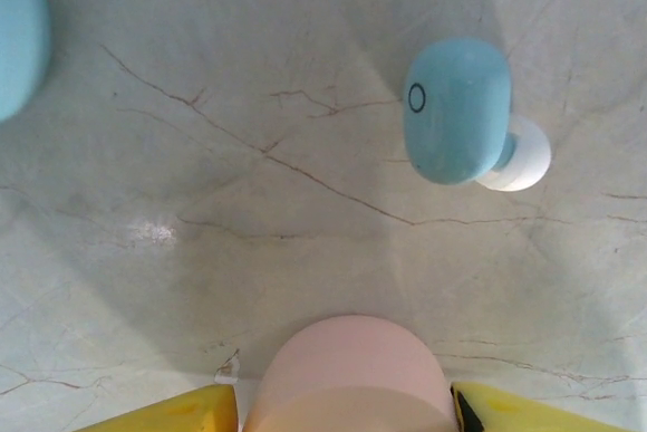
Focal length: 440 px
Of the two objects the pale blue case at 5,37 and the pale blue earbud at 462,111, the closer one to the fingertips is the pale blue earbud.
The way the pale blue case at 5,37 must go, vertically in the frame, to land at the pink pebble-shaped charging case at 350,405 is down.
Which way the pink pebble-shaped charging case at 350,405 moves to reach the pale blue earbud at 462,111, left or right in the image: right.
